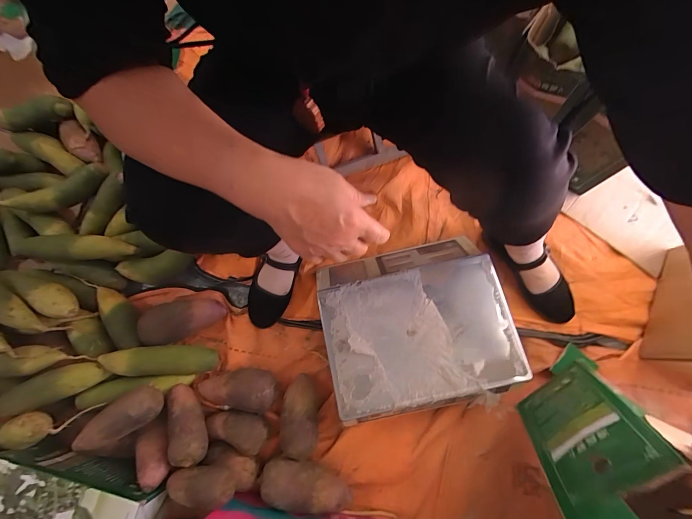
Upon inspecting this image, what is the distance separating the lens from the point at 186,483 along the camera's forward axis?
0.536 metres

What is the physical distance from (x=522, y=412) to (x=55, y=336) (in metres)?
0.933

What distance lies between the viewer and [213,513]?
1.636 ft

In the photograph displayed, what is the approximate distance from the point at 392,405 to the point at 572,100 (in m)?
0.621

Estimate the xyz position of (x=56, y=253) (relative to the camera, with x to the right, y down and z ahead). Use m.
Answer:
(-0.647, -0.013, 0.722)

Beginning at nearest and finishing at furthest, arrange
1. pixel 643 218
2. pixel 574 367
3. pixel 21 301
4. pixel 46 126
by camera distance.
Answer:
pixel 574 367, pixel 21 301, pixel 643 218, pixel 46 126

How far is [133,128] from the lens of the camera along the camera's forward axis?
0.274m

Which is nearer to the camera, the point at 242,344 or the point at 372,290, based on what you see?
the point at 372,290

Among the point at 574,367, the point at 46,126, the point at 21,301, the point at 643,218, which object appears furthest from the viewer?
the point at 46,126

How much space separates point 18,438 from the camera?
55.5cm

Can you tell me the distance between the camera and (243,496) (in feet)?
1.853

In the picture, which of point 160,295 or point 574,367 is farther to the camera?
point 160,295

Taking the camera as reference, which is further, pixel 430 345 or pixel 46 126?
pixel 46 126

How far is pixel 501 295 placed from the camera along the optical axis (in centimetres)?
59.2

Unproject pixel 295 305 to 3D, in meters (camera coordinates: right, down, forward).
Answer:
(-0.110, 0.100, 0.707)

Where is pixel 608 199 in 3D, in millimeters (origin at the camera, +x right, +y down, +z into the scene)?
(603, -137, 741)

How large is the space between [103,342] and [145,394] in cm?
18.3

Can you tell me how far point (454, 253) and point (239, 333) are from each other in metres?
0.478

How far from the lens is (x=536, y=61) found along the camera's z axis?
560 millimetres

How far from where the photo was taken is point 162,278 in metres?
0.734

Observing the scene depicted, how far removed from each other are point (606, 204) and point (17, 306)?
49.30 inches

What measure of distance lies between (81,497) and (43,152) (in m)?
0.718

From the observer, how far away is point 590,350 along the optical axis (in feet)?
2.113
